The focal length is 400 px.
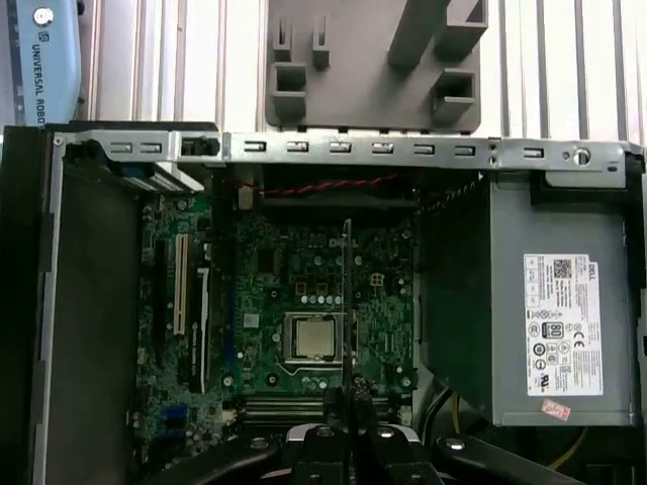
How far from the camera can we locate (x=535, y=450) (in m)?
0.351

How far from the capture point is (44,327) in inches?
8.03

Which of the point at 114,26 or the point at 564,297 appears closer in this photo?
the point at 564,297

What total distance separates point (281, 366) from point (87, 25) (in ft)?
1.226

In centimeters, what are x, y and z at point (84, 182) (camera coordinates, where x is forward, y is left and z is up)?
(27.5, 16.4, 4.5)

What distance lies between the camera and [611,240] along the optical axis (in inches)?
8.83

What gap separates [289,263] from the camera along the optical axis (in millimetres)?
360

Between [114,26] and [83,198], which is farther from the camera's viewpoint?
[114,26]

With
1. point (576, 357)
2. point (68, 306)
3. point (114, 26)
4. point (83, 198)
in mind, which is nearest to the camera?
point (576, 357)

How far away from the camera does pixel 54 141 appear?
0.688 feet

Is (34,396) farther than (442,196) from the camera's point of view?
No

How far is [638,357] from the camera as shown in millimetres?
216

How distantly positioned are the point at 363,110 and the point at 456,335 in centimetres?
22.5

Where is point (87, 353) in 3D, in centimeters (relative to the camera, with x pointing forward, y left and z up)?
(27.8, 16.4, -7.4)

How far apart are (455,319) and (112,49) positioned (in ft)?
1.300

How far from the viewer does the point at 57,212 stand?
209 mm

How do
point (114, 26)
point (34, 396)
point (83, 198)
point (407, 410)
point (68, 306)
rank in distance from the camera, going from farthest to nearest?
point (114, 26) > point (407, 410) > point (83, 198) > point (68, 306) > point (34, 396)

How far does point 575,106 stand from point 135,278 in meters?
0.450

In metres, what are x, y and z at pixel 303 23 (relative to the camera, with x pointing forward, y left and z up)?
(0.384, 0.018, 0.217)

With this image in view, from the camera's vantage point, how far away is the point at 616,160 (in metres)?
0.214

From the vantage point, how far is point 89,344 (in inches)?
11.00

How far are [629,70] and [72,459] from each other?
58.3cm

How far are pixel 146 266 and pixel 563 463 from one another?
368mm
